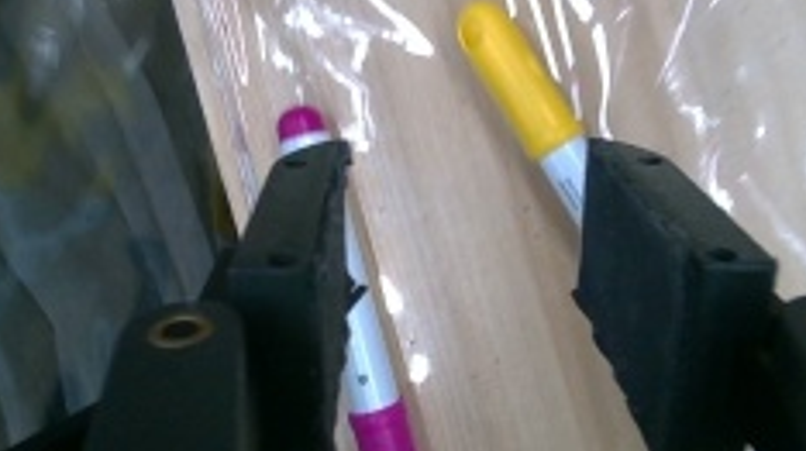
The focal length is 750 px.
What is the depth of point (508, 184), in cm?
22.0
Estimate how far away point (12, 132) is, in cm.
26.3
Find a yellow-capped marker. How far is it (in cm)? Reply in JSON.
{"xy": [518, 80], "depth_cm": 20.8}
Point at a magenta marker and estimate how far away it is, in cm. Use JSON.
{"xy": [373, 401], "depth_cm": 21.0}
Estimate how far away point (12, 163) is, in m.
0.260
